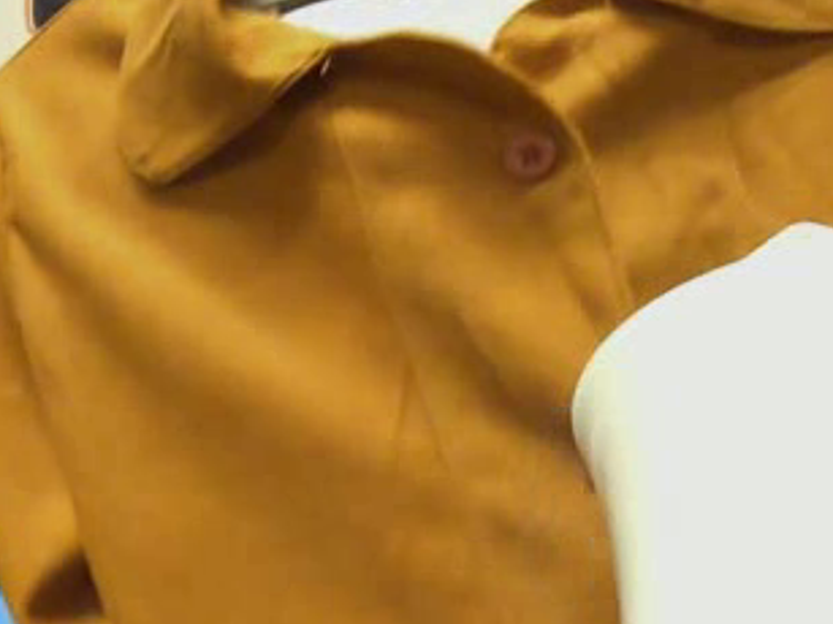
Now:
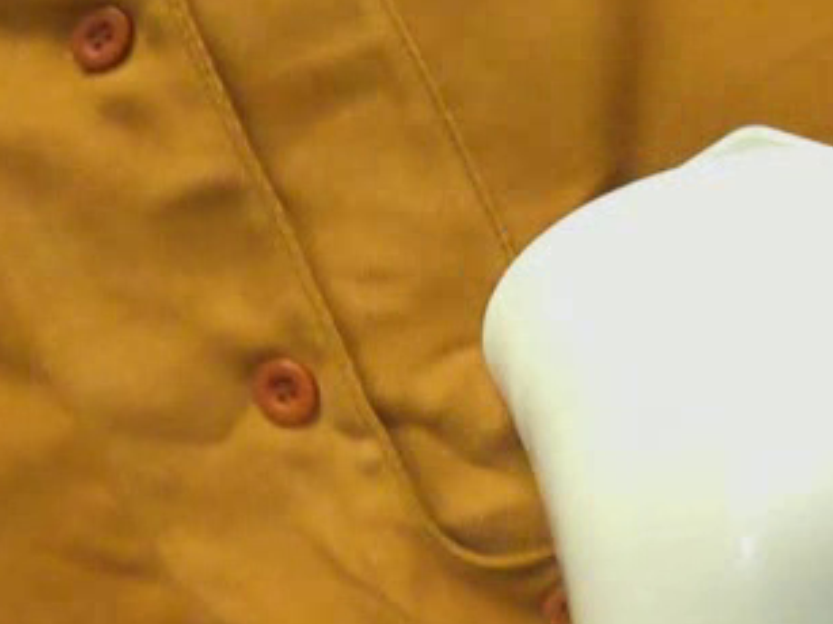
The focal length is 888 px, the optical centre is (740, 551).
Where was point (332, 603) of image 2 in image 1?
out of view
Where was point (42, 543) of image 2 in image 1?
out of view
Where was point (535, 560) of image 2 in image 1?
out of view
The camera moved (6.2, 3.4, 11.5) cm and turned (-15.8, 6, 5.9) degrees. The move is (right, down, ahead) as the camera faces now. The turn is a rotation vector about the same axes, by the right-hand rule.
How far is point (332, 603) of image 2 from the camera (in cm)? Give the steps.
In image 1: out of view, so can't triangulate
Estimated depth ≈ 18.1 cm
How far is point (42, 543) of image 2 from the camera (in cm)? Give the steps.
In image 1: out of view, so can't triangulate
Estimated depth ≈ 15.9 cm
